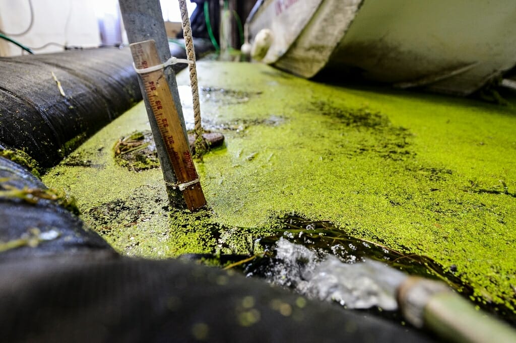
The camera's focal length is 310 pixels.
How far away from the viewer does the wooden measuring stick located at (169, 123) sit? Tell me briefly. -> Depth: 39.7 cm.
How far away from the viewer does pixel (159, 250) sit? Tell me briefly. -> Depth: 41.2 cm.
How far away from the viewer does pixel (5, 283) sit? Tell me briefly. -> Depth: 21.3 cm.
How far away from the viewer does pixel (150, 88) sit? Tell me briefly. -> Depth: 37.6 cm.
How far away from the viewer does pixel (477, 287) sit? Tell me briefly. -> Depth: 37.4 cm.
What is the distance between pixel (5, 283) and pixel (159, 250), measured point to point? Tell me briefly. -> About 20.6 cm, straight-line.
